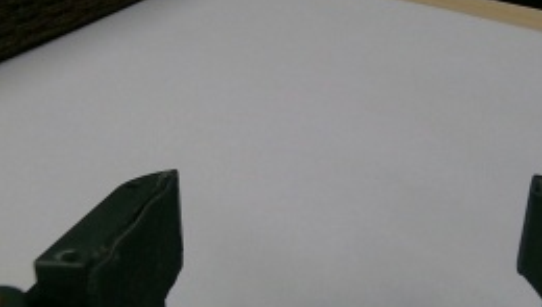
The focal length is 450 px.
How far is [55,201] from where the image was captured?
27.1 centimetres

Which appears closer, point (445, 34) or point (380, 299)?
point (380, 299)

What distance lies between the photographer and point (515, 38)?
35.7 cm

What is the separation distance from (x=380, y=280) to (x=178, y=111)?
19.0 centimetres

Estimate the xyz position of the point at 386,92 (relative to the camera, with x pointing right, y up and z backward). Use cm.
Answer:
(8.3, 4.3, -31.8)

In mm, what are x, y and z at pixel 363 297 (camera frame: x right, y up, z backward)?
(42, -65, -200)

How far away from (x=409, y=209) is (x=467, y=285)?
0.050 m

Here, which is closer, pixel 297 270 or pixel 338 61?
pixel 297 270

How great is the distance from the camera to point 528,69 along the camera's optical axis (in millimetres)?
322

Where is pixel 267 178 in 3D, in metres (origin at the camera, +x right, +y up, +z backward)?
(-0.001, -0.015, -0.266)

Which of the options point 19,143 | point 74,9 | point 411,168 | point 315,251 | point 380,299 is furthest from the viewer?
point 74,9

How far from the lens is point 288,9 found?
1.439ft

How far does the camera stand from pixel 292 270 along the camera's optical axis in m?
0.216

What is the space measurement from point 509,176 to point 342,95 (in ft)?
0.411

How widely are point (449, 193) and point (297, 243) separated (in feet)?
0.290

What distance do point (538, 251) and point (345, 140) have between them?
19.9cm

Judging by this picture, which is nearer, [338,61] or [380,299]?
[380,299]

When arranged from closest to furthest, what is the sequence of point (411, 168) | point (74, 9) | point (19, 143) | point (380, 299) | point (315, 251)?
point (380, 299)
point (315, 251)
point (411, 168)
point (19, 143)
point (74, 9)

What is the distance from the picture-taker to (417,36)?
37.5 cm

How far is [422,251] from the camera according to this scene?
0.702 feet

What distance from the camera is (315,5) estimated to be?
0.441m

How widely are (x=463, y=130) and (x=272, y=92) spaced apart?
0.444 ft

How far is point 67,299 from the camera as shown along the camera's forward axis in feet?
0.211
